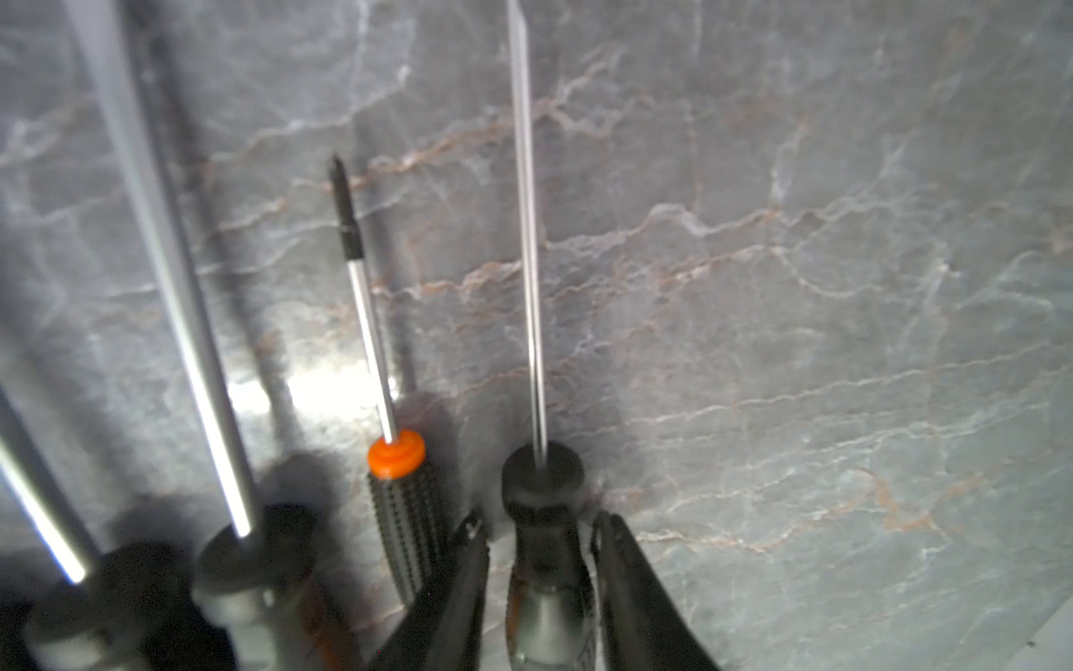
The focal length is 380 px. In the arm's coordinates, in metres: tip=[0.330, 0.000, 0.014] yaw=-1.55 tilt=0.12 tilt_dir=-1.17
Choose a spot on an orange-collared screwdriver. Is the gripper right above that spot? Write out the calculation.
Orange-collared screwdriver: pixel (395, 457)
Going straight down, the gripper lands at: (540, 542)
Gap right in the image ≈ -0.029 m
Gap up in the image ≈ 0.032 m
Image right, in the arm's axes = (cos(yaw), sin(yaw)) = (cos(-1.55), sin(-1.55)) = (0.021, -1.000)
Image up, in the arm's axes = (-sin(yaw), cos(yaw)) = (1.000, 0.021)
Move = gap right × image right + gap up × image up = -0.029 × (0.021, -1.000) + 0.032 × (1.000, 0.021) = (0.031, 0.030) m
New position = tip + move = (0.330, 0.000) + (0.031, 0.030) = (0.361, 0.030) m
Length of the move = √(0.031² + 0.030²) = 0.043 m
Lined up (within 0.02 m)? 0.043 ≥ 0.02, so no
